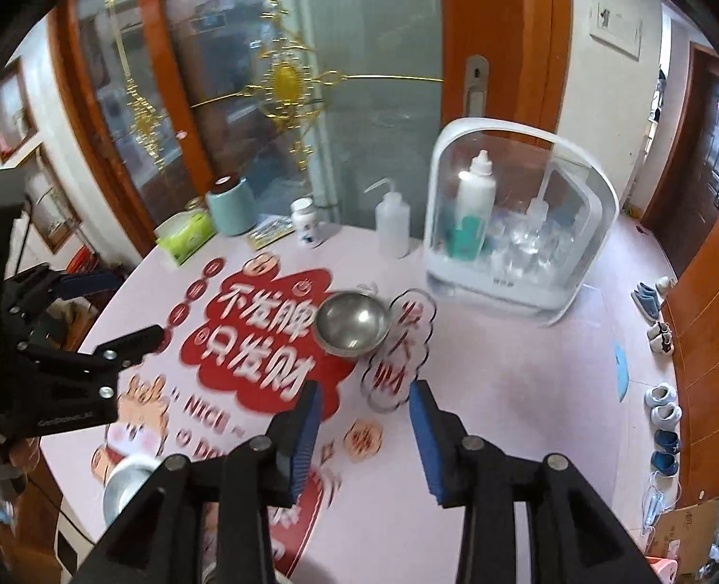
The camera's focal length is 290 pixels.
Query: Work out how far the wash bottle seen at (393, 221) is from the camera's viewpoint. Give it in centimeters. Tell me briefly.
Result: The camera is 50.7 cm from the wash bottle seen at (393, 221).
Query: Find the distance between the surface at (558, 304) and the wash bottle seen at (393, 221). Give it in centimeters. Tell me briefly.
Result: approx 31.1 cm
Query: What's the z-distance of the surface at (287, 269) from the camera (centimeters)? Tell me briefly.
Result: 57.7 cm, roughly.
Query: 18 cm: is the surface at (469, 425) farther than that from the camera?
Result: yep
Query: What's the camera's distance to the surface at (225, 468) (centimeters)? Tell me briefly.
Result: That's 6.3 cm.
